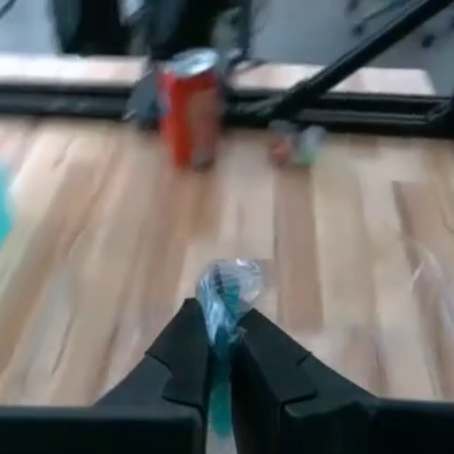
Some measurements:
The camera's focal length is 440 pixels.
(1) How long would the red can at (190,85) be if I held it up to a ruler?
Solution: Tip to tip, the red can at (190,85) measures about 5.1 in.
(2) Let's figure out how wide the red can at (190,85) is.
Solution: A gripper closing on the red can at (190,85) needs an opening of about 2.5 in.
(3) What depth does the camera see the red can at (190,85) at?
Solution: The red can at (190,85) is at a depth of 17.9 in.
